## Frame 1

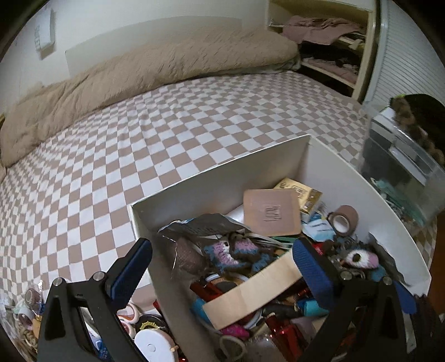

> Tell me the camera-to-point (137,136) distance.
~41.6 centimeters
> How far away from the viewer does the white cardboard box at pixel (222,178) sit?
~19.6 centimeters
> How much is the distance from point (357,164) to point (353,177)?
~14.6 centimeters
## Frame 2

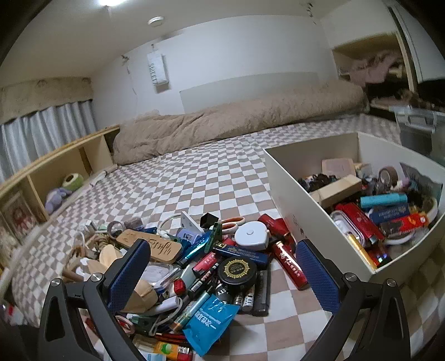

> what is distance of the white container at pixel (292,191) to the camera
~20.2 centimeters
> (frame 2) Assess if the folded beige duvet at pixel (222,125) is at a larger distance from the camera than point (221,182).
yep
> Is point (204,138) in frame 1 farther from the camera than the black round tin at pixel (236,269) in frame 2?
yep
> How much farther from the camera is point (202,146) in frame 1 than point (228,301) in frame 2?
21.0 centimeters
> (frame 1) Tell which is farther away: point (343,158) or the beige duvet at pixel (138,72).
the beige duvet at pixel (138,72)
